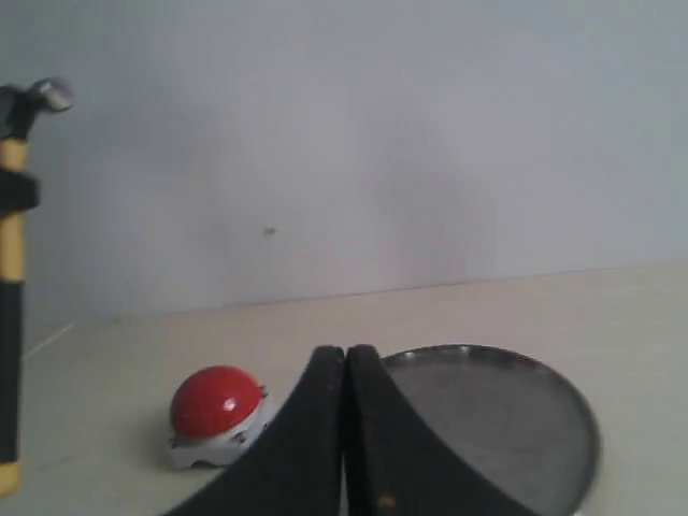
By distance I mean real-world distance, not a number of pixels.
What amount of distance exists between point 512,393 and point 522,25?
40.4 cm

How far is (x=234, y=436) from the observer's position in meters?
0.490

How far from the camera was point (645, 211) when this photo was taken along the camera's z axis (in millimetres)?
649

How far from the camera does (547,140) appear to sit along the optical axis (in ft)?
2.132

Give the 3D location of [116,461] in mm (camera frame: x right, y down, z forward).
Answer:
(-233, 232, 554)

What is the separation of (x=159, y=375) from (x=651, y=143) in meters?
0.670

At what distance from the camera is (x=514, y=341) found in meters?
0.580

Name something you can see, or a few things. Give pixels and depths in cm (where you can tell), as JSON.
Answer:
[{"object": "button", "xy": [215, 404], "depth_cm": 49.1}, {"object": "plate", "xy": [506, 420], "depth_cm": 47.3}, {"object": "hammer", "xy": [11, 269]}]

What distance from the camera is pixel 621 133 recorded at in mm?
619

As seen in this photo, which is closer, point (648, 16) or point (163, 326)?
point (648, 16)

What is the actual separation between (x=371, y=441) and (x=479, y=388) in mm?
480

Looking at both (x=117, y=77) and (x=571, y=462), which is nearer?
(x=571, y=462)

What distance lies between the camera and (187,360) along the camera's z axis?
28.45 inches

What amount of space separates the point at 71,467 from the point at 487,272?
22.14 inches

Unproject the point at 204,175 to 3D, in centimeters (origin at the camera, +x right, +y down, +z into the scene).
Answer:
(-20.2, -9.1, 78.3)

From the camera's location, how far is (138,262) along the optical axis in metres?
0.892

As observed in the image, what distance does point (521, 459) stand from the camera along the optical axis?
0.425m
